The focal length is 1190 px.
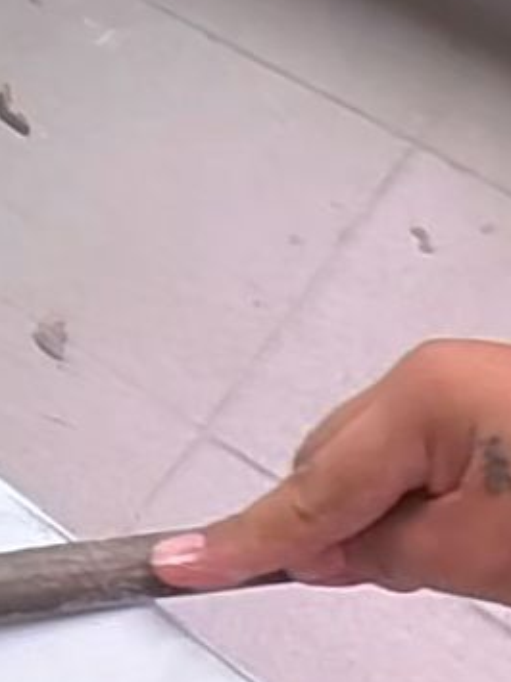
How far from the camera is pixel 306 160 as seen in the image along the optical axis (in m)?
0.929

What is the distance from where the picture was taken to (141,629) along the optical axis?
0.340 metres

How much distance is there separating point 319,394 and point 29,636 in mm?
498

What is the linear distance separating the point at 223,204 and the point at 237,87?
11.8 cm

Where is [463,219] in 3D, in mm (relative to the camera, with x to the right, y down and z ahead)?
(159, -93, 916)

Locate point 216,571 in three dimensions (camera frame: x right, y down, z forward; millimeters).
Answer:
(-11, 63, 336)

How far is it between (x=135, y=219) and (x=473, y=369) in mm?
590

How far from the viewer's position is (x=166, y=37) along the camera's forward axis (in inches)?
38.54

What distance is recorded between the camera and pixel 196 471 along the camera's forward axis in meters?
0.788

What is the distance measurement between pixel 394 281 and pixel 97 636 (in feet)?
1.857

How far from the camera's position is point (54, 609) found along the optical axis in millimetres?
338

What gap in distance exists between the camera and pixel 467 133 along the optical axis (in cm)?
94.6

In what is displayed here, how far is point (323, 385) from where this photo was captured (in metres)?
0.823

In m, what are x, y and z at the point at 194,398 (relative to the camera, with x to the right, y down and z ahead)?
(-0.041, 0.038, 0.814)

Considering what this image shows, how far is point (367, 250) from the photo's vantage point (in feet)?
2.899

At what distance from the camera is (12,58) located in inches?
36.87

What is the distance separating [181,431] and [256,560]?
1.535 feet

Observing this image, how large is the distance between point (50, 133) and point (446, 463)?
654 mm
